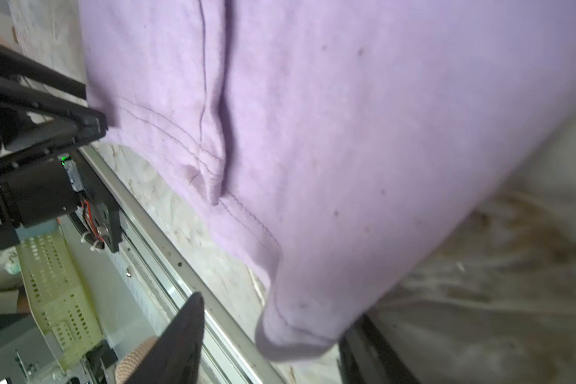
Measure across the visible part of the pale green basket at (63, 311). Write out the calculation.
True size ≈ 28.6 cm
Edge pixels: (32, 238), (81, 357)
Apparent size = √((81 − 32)² + (357 − 238)²) = 129 px
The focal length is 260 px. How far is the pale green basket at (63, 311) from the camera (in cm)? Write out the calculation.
Distance from the camera = focal length × true size / apparent size = 260 × 28.6 / 129 = 57.6 cm
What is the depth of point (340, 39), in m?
0.062
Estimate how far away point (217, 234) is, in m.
0.128
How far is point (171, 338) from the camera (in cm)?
7.0
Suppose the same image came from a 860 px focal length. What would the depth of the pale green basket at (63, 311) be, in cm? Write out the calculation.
Distance from the camera = focal length × true size / apparent size = 860 × 28.6 / 129 = 190.7 cm
